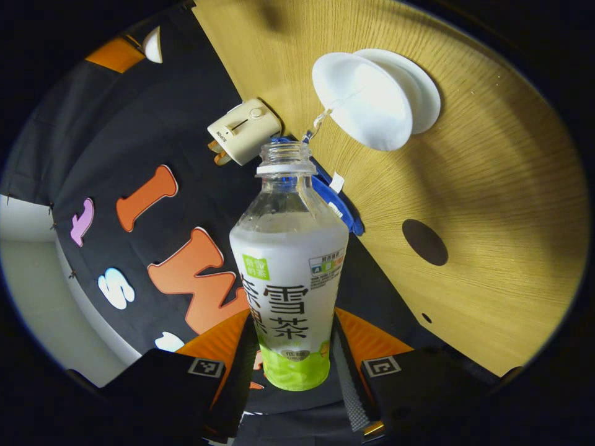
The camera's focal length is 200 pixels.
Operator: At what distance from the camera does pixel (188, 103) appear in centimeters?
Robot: approx. 46.3 centimeters
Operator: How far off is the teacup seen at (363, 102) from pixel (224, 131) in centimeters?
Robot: approx. 36.5 centimeters
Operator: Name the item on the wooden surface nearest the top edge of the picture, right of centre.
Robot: A white bowl-shaped cup on a saucer
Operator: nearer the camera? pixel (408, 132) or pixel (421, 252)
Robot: pixel (408, 132)
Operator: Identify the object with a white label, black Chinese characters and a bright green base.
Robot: It is an open plastic drink bottle.
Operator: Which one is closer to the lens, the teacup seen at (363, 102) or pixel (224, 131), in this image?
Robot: the teacup seen at (363, 102)
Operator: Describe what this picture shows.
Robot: A gripper with black and orange fingers holds an open drink bottle near a wooden tabletop with a white vessel and a small beige toaster, with colourful letters on a black cloth to the left.
